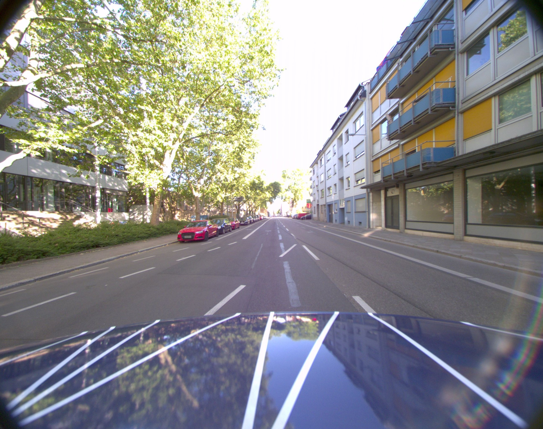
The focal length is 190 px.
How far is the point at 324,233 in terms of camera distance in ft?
52.8

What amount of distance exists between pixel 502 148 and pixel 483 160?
4.72ft

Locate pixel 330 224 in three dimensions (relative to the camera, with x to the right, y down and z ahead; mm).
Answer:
(8036, 1117, 26457)

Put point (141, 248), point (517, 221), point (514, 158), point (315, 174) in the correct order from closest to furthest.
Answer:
point (514, 158) < point (141, 248) < point (517, 221) < point (315, 174)

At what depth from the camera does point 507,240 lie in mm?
7232

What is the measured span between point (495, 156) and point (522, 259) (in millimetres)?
3594

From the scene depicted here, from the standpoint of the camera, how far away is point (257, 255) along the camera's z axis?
26.1 feet

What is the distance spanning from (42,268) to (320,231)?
16.7 metres

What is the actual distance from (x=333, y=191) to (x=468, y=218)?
19790mm

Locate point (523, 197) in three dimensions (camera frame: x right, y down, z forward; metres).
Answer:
(16.69, -1.29, 12.68)

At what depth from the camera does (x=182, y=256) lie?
8.61 metres

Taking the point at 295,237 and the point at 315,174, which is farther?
the point at 315,174

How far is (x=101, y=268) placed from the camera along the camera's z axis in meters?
7.11

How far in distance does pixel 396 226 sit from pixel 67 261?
18.4 meters

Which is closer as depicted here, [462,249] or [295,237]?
[462,249]

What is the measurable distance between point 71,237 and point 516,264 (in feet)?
55.8

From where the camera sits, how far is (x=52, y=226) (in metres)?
13.2

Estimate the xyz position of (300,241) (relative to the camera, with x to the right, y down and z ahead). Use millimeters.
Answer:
(1693, 1526, 11768)

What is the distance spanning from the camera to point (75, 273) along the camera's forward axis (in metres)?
6.34

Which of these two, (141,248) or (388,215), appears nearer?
(141,248)

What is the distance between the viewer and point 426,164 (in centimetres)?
913

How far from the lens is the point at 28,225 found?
1225 cm

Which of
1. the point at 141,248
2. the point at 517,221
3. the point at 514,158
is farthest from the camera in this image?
the point at 517,221
